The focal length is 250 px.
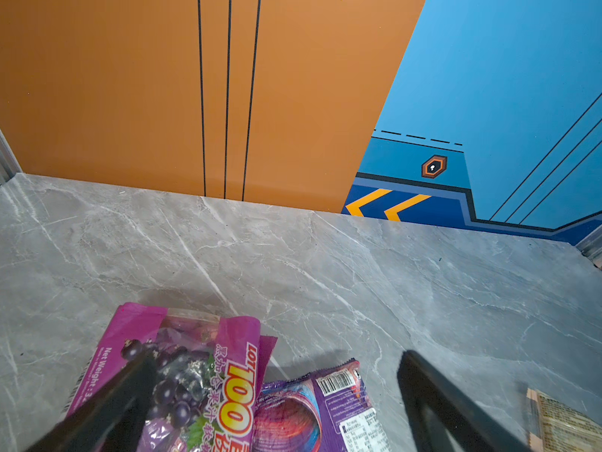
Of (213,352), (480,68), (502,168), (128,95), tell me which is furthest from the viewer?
(502,168)

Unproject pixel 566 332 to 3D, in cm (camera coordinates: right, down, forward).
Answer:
(40.3, 15.1, 42.9)

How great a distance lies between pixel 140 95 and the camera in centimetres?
35.4

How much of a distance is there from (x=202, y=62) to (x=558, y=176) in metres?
0.660

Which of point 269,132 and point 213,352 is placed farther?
point 269,132

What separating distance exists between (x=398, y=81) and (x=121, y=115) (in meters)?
0.424

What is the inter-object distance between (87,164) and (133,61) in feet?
0.664

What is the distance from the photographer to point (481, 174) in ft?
1.664

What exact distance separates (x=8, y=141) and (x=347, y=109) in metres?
0.556

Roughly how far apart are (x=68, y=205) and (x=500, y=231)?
2.762ft

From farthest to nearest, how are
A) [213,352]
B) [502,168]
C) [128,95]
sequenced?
1. [502,168]
2. [128,95]
3. [213,352]

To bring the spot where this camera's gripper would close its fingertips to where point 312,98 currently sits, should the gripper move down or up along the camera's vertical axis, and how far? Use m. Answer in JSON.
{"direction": "up", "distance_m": 0.230}

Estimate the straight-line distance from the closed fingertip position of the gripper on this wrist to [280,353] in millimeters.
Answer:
221

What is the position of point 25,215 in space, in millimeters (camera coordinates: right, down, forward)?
(-405, -14, 335)

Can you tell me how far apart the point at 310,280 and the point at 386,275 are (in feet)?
0.426

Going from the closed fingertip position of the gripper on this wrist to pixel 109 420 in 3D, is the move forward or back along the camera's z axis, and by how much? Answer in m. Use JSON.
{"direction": "back", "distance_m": 0.031}

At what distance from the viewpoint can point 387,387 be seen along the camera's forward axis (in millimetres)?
301

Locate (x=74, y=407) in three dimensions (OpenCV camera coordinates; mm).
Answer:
(-161, 120, 167)

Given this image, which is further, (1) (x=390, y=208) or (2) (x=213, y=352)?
(1) (x=390, y=208)

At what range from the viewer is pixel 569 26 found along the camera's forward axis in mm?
363

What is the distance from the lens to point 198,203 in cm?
43.4

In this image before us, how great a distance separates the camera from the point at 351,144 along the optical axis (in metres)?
0.439

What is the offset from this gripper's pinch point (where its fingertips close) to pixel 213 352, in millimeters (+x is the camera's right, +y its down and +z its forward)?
(-66, 52, 118)

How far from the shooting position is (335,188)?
49.4 cm

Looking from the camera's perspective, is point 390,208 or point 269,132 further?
point 390,208

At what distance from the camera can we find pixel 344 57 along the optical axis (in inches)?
13.91

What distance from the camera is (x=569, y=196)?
558 millimetres
